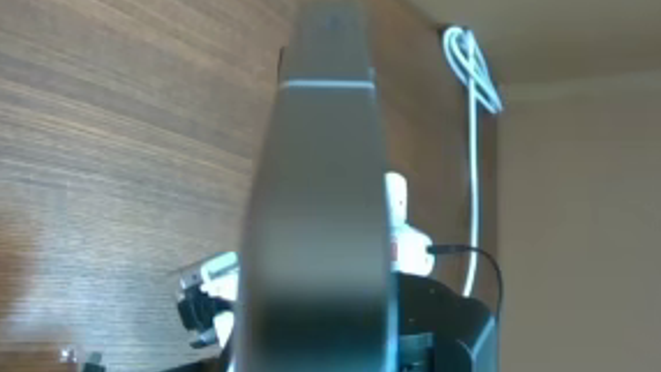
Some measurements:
Compute the norm of the vector from the spot at <625, 273> to the spot at <431, 79>.
A. 20.9 inches
B. 14.8 inches
B. 14.8 inches

From this vantage point, how far off is the spot at <195, 142>?
A. 20.5 inches
B. 13.6 inches
A. 20.5 inches

How far does the spot at <42, 112> lie from the point of view of this shot?
A. 34.8 inches
B. 16.2 inches
B. 16.2 inches

Check which of the spot at <192, 222> and the spot at <431, 79> is farther from the camera.
A. the spot at <431, 79>
B. the spot at <192, 222>
A. the spot at <431, 79>

Figure out whether the spot at <516, 232> or the spot at <165, 243> is nearer the camera.
A. the spot at <516, 232>
B. the spot at <165, 243>
B. the spot at <165, 243>

How far away does the spot at <625, 273> sit from the point where this was shot?
A. 39.1 inches
B. 3.9 inches
C. 18.2 inches
D. 8.4 inches
A. 39.1 inches

How far apart, point to point, are the spot at <42, 112> and the spot at <165, 243>?
A. 3.0 inches
B. 4.9 inches
B. 4.9 inches

